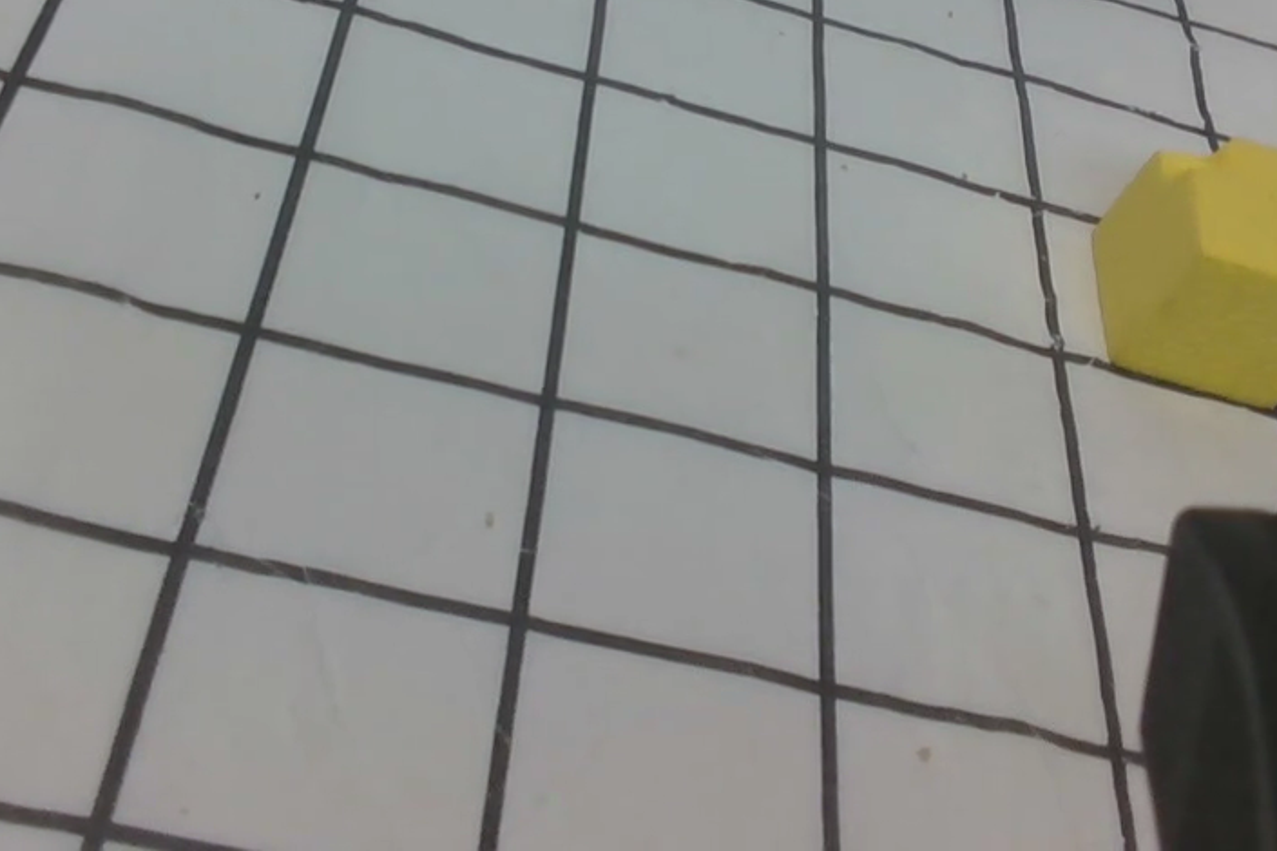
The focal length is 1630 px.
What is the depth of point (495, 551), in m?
0.240
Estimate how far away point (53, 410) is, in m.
0.233
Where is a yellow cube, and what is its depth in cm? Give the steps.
Location: (1234, 274)
Edge pixels: (1198, 388), (1268, 148)
Span in the image = √((1268 - 1198)² + (388 - 148)²) = 250 px
Physical span ≈ 4.7 cm
Distance = focal length · physical span / span in the image = 1630 · 4.7 / 250 = 30.6 cm
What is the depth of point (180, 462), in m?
0.234
